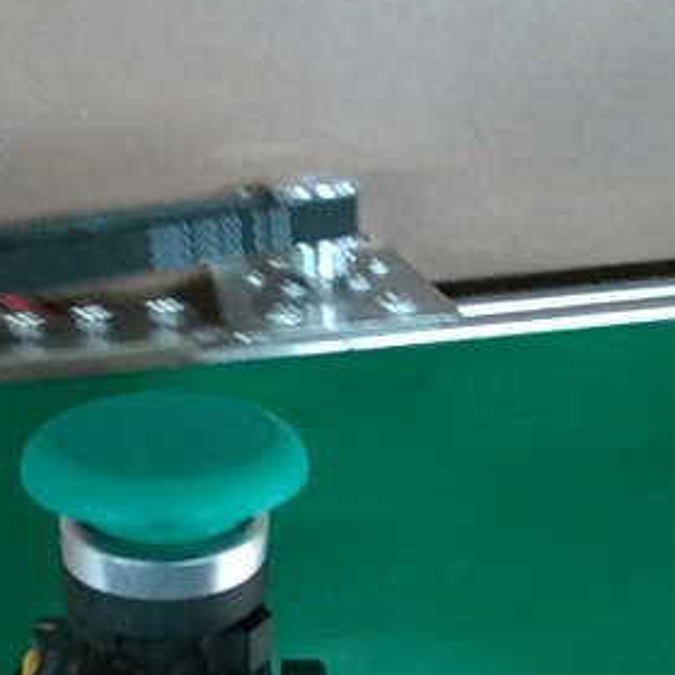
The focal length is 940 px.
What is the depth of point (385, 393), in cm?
19.7
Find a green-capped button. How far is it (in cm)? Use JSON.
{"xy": [160, 470], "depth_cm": 12.6}
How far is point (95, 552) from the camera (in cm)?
12.3
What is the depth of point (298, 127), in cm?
24.4
